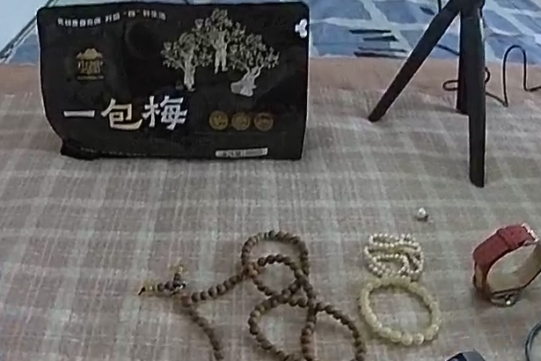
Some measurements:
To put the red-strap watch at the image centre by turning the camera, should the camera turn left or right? right
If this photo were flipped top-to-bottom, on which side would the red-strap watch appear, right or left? right
